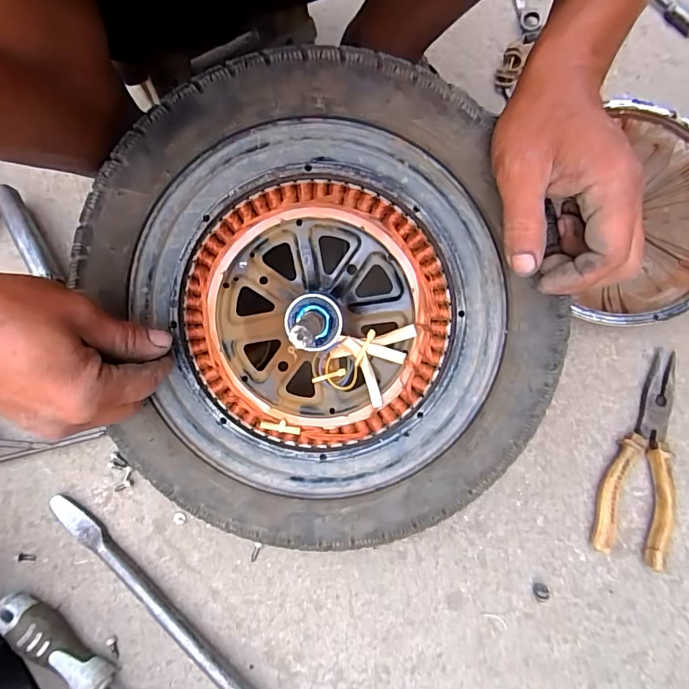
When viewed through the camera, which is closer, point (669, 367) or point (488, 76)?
point (669, 367)

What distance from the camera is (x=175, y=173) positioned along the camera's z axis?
31.2cm

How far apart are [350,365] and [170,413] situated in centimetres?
14.2

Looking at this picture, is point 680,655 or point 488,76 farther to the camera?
point 488,76

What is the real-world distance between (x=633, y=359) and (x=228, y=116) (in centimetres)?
41.9

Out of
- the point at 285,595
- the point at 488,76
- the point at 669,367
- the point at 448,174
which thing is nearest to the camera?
the point at 448,174

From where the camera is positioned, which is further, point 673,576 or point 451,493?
point 673,576

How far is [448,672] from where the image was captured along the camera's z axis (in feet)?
1.145

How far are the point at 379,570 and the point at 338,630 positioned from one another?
0.185ft

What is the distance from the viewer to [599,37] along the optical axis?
26.0 cm

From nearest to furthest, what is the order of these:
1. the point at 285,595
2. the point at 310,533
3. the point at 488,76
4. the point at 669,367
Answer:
1. the point at 310,533
2. the point at 285,595
3. the point at 669,367
4. the point at 488,76

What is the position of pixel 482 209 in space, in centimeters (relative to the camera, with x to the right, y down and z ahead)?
(9.4, -9.2, 30.5)

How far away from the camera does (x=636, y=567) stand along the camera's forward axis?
0.369 metres

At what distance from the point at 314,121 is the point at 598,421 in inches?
14.06

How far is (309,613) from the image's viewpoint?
37.1 centimetres

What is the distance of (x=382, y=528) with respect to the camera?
1.094 ft

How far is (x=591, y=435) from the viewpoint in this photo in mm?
409

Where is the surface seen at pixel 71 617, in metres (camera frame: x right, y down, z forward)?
(-0.232, 0.232, 0.378)

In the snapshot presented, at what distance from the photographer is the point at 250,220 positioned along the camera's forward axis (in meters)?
0.324

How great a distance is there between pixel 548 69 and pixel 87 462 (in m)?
0.486

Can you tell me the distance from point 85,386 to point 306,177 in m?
0.197

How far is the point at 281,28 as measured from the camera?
52.6 cm

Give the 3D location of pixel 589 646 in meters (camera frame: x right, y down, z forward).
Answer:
(0.195, 0.240, 0.351)
